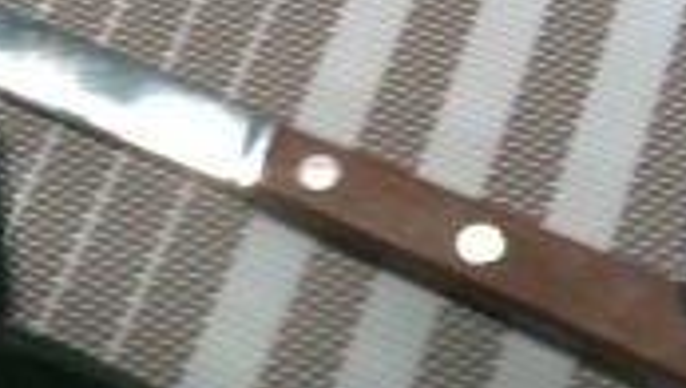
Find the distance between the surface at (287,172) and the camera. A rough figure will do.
About 14 centimetres
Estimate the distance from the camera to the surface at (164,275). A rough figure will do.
About 14 centimetres
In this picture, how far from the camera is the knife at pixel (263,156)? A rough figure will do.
About 14 centimetres
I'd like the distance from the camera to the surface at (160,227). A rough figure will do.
About 14 centimetres
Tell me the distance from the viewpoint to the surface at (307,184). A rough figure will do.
About 14 centimetres
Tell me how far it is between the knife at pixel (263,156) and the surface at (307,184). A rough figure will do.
About 1 centimetre
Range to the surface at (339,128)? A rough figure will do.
About 15 centimetres
